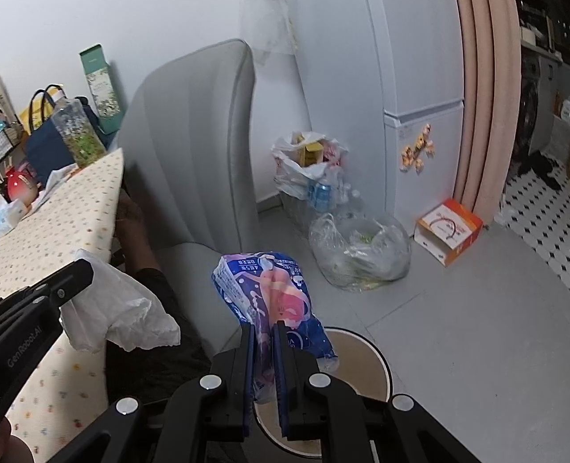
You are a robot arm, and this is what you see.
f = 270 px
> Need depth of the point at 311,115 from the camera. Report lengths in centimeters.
It's about 115.2 centimeters away.
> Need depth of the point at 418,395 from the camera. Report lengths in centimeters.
It's about 66.5 centimeters away.
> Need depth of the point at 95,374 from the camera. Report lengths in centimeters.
It's about 18.5 centimeters away.
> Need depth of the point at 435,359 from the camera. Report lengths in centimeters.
It's about 73.7 centimeters away.
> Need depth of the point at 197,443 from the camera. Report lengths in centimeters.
It's about 4.5 centimeters away.
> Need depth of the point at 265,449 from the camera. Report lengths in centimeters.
It's about 62.7 centimeters away.
